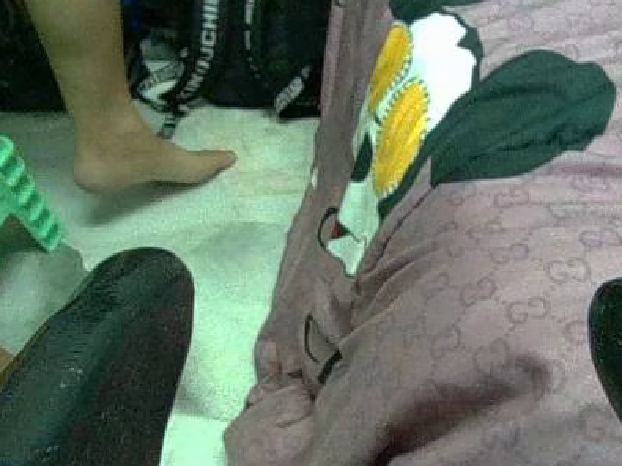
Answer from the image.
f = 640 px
> Along the viewing direction, how far away is the point at 249,384? Reply in plain English.
I'd estimate 746 millimeters.
> How far away from the viewer does the point at 355,340 sit? Reply in plain English.
Roughly 330 millimeters.
> Need to know how much deeper the point at 268,251 is than the point at 383,104. Reply in plain English.
Depth difference is 434 millimeters.
> Which of the point at 293,73 and the point at 411,19 is at the front, depth-wise? Reply in plain English.
I'd say the point at 411,19.
> How far is the point at 608,114 from where the picture was taken? Reply in plain English.
301 millimeters or so.
> Find the real distance, not the image one, between the point at 608,114 and the point at 268,251. Reply in plain English.
Looks like 613 millimeters.
